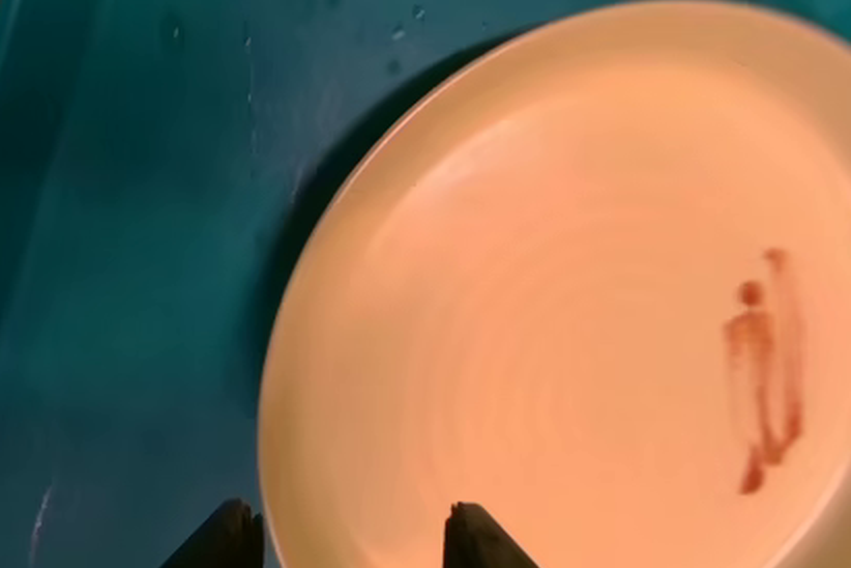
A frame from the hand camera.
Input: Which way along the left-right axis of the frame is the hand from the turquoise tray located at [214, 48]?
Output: right
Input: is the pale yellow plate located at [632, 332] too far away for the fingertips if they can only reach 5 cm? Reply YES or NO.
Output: YES
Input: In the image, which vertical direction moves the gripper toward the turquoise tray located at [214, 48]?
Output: up
